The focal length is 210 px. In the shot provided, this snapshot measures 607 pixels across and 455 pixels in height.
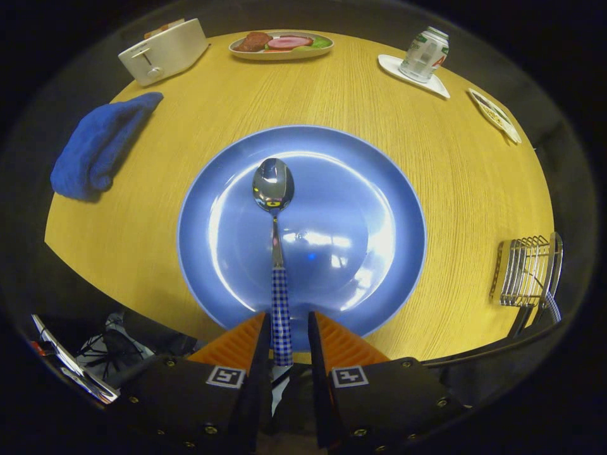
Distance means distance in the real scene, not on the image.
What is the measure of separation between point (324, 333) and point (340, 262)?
0.238ft

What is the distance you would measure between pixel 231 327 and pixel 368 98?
329mm

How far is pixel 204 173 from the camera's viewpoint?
14.8 cm

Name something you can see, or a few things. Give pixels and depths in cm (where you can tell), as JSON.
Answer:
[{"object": "blue plate", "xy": [390, 189], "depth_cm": 17.1}, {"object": "wire cutlery holder", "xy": [525, 272]}, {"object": "spoon", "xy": [274, 189], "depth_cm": 16.3}]

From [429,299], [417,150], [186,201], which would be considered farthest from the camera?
[417,150]

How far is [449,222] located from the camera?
0.606ft

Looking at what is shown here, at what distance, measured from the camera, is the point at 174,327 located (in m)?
0.152

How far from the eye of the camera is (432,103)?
0.744 ft

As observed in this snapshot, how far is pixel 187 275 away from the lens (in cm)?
13.3

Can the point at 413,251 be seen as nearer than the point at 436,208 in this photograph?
Yes

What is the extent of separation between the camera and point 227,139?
7.52 inches

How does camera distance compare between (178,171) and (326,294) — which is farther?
(178,171)

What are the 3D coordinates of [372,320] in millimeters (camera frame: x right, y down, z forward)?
(56, 84, 143)

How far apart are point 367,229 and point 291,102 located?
0.627 feet

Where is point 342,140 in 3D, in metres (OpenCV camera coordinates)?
(0.036, -0.091, 0.172)

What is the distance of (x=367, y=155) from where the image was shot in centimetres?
17.3

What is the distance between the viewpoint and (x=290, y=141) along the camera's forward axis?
173mm
